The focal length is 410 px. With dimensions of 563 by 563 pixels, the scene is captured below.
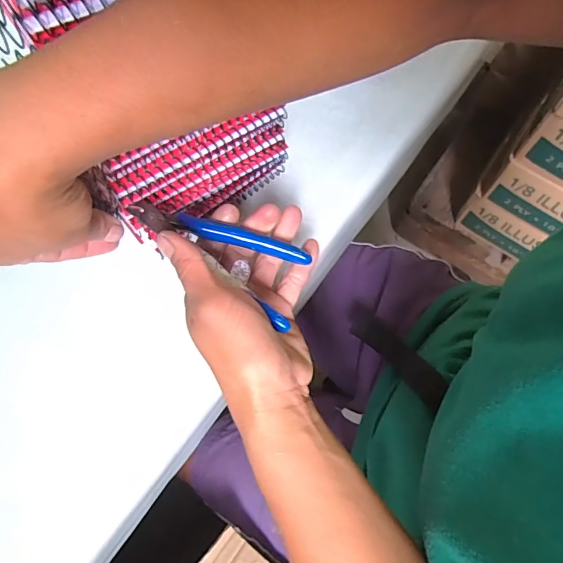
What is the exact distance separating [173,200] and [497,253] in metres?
1.037

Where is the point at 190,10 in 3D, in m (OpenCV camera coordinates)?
(-0.032, -0.094, 0.143)

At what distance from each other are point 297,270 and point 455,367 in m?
0.152

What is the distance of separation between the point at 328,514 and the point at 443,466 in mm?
67

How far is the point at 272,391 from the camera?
21.5 cm

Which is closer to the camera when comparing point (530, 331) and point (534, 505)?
point (534, 505)

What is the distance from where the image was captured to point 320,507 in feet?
0.709

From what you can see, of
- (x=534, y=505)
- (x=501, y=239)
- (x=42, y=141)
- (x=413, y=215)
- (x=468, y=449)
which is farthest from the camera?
(x=413, y=215)

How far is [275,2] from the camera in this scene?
0.477 ft

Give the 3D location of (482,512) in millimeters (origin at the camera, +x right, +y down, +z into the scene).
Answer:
(92, 106, 189)

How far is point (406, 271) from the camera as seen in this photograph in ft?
1.581

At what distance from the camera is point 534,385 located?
189 mm

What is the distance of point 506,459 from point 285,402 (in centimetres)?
10.8

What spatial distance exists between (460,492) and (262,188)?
259mm

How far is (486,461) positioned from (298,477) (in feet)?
0.304

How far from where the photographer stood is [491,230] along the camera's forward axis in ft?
3.404

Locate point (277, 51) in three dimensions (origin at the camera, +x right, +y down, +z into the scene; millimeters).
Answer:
(-2, -86, 155)

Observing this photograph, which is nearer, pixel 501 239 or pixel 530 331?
pixel 530 331

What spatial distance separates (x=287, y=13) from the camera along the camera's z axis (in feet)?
0.485

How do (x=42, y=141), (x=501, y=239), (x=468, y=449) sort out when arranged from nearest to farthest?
(x=42, y=141) → (x=468, y=449) → (x=501, y=239)

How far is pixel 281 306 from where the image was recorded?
276 mm

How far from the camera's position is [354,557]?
21.3cm

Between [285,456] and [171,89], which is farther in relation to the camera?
[285,456]
